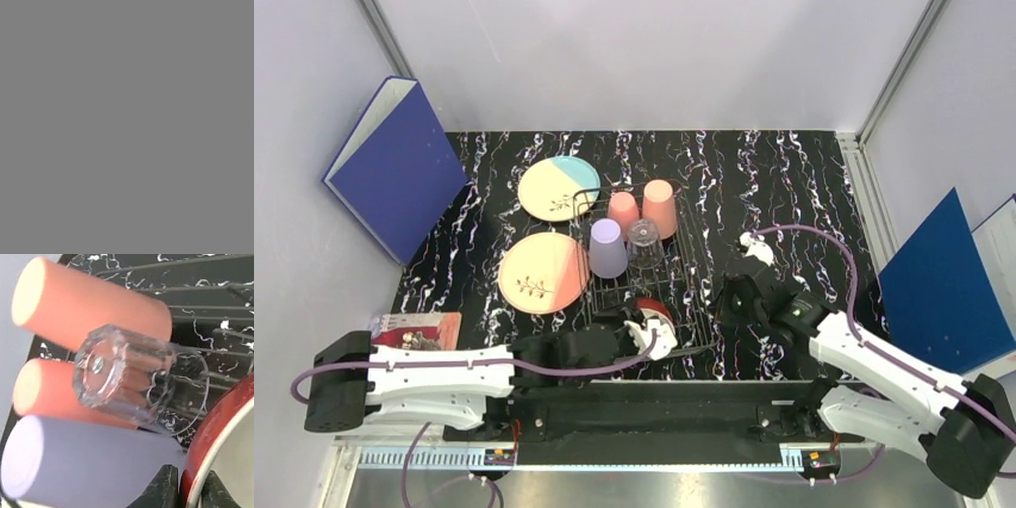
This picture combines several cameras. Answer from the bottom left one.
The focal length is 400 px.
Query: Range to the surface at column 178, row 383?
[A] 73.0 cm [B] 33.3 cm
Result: B
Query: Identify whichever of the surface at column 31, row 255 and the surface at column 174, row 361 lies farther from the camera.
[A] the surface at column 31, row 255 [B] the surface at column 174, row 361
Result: A
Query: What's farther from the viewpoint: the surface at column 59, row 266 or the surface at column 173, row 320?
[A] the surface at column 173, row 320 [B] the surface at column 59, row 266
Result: A
